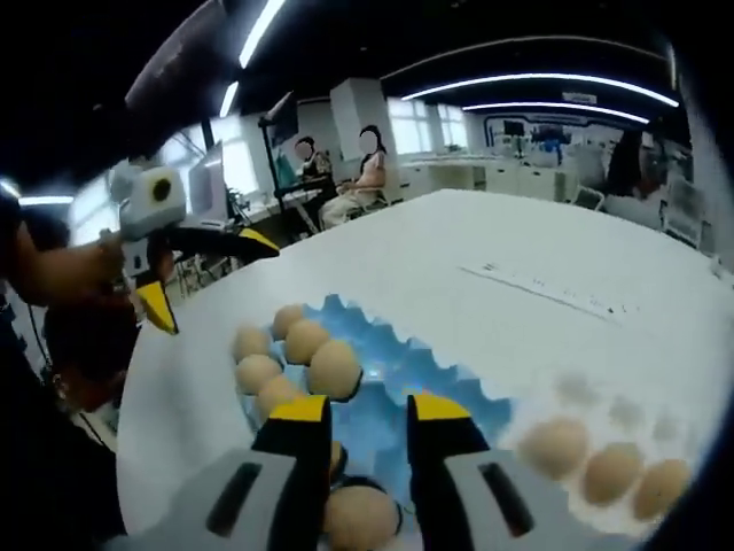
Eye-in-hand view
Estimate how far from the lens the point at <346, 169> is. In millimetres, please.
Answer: Approximately 4022 millimetres.
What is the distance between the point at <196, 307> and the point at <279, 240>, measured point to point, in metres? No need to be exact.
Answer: Approximately 1.70 metres.
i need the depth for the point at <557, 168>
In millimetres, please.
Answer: Approximately 1656 millimetres.
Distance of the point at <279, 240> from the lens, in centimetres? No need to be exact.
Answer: Approximately 201 centimetres.
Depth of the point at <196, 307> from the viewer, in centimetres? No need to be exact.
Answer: Approximately 42 centimetres.
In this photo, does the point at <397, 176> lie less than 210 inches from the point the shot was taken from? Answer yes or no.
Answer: Yes.
